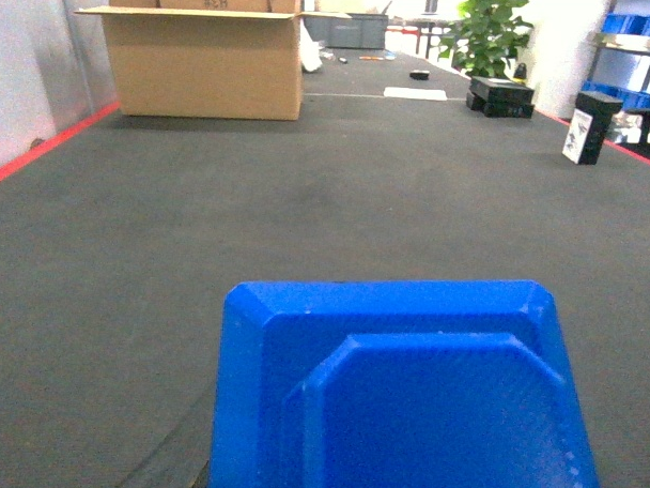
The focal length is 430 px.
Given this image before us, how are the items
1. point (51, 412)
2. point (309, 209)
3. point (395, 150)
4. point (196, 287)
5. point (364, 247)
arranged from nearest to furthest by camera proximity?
1. point (51, 412)
2. point (196, 287)
3. point (364, 247)
4. point (309, 209)
5. point (395, 150)

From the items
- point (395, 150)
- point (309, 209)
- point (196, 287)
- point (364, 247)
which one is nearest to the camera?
point (196, 287)

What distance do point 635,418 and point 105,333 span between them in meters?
0.483

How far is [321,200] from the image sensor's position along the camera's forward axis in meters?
0.715

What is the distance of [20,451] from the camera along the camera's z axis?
12.34 inches

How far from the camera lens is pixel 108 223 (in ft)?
2.076

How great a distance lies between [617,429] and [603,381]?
0.169 feet

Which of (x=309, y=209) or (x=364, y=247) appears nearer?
(x=364, y=247)

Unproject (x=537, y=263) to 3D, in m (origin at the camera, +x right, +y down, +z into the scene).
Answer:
(0.277, 0.026, 0.558)

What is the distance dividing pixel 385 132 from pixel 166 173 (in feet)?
1.812

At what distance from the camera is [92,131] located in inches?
40.34

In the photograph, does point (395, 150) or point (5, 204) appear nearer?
point (5, 204)

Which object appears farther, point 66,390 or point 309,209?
point 309,209

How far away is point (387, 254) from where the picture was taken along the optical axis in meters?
0.570

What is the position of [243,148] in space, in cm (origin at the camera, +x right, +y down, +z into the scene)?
(-17.6, -20.7, 94.4)

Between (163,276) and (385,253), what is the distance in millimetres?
279

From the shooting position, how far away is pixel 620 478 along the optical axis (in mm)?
304

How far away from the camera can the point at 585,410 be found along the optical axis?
35.5 centimetres

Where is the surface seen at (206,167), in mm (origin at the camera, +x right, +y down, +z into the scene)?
(-226, -147, 838)

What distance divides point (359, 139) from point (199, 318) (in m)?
0.698

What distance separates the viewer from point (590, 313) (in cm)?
46.7

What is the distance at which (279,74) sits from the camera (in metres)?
1.088

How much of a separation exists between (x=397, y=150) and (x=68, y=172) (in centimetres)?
65.4
